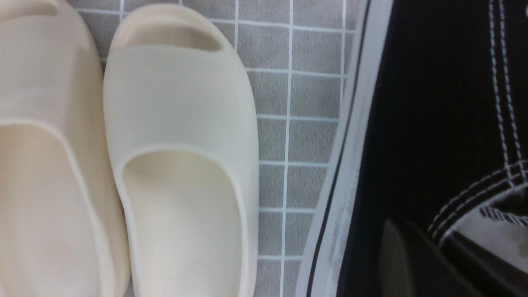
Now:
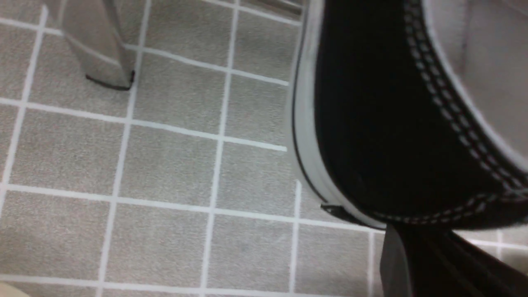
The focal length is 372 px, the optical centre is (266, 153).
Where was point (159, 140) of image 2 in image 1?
out of view
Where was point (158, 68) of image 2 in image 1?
out of view
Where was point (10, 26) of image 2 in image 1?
out of view
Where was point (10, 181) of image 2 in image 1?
out of view
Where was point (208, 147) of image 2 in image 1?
out of view
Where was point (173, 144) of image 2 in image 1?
out of view
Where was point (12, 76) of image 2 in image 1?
out of view
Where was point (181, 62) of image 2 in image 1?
out of view
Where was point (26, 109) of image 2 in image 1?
out of view
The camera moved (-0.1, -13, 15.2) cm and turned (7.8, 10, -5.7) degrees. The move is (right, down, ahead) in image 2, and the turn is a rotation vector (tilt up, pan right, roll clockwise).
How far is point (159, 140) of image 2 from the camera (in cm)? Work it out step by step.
Match in image 1: out of view, so can't triangulate
Estimated depth ≈ 19.4 cm
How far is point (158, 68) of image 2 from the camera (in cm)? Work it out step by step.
Match in image 1: out of view, so can't triangulate
Estimated depth ≈ 20.0 cm
